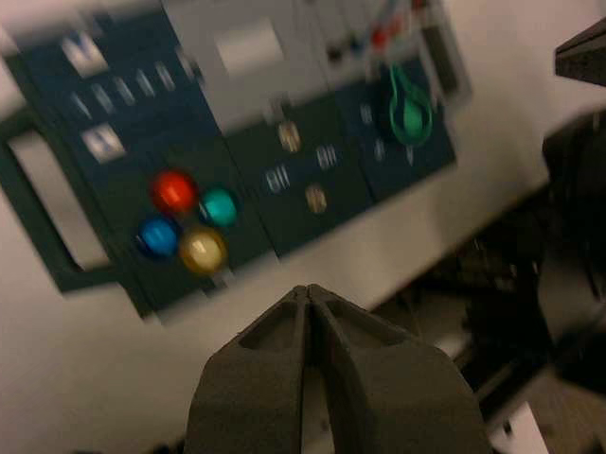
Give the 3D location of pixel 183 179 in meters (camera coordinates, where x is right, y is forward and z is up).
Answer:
(-0.089, 0.300, 0.035)

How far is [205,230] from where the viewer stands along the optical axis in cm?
30.7

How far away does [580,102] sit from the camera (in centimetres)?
59.3

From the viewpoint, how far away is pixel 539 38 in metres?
0.564

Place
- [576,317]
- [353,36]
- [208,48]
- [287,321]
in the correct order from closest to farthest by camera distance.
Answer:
[287,321]
[208,48]
[353,36]
[576,317]

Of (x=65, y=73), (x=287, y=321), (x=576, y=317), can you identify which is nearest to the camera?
(x=287, y=321)

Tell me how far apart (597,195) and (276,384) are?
430 mm

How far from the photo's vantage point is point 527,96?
1.828 feet

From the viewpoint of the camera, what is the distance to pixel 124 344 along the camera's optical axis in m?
0.368

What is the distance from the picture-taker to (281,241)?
33.5 centimetres

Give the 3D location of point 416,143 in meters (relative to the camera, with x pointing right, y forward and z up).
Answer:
(0.101, 0.376, 0.076)

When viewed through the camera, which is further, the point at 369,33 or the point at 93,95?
the point at 369,33

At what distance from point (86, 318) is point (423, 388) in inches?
14.14

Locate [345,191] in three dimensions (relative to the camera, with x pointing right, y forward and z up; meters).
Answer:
(0.036, 0.358, 0.031)

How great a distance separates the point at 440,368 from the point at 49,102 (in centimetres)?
30.4

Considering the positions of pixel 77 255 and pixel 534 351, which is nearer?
pixel 77 255

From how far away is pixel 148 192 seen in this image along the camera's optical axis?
29.8 cm

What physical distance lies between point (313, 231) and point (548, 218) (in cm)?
25.8

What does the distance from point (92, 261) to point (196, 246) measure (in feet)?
0.411

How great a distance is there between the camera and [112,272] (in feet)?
0.969

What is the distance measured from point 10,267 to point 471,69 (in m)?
0.545

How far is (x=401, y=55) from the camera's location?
0.387 m

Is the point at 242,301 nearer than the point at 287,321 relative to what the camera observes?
No
